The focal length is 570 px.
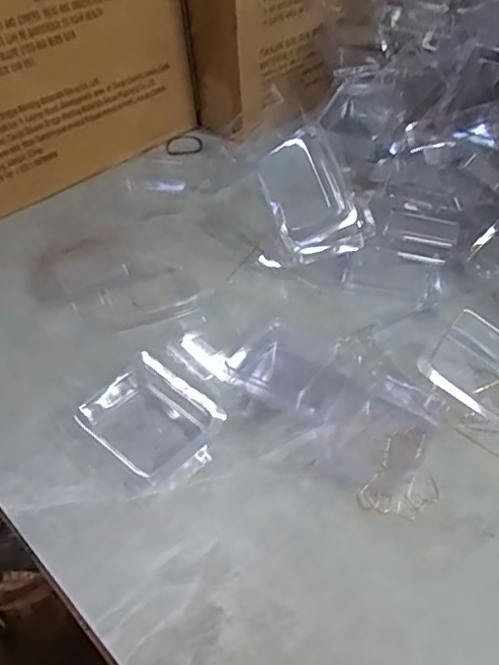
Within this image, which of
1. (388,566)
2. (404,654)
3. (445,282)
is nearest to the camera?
(404,654)

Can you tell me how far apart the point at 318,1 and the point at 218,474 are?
1.771 ft

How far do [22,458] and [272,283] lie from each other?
236 mm

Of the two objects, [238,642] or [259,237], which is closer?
[238,642]

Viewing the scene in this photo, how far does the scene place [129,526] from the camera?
36.0 centimetres

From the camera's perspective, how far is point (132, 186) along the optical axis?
2.032 ft

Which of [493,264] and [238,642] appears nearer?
[238,642]

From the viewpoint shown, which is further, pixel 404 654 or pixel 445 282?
pixel 445 282

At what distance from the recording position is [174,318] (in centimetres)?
48.1

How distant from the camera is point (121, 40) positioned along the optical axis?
58.7 centimetres

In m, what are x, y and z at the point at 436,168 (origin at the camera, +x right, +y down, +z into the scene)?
(0.176, -0.149, 0.514)

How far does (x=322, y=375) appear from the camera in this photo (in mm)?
425

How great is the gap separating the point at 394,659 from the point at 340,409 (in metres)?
0.17

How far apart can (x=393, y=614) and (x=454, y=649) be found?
0.121 feet

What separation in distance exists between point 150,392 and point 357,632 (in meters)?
0.21

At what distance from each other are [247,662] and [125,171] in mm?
505

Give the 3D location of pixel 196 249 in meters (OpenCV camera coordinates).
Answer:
(-0.044, -0.075, 0.547)

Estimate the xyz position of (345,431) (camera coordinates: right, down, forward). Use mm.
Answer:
(70, 72, 395)

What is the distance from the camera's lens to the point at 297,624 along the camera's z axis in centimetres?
30.9

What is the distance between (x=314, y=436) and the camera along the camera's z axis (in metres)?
0.39

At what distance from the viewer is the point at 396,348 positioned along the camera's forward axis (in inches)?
17.60

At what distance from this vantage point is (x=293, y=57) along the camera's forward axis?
0.66 meters

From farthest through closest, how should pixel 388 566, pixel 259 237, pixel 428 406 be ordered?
pixel 259 237 > pixel 428 406 > pixel 388 566
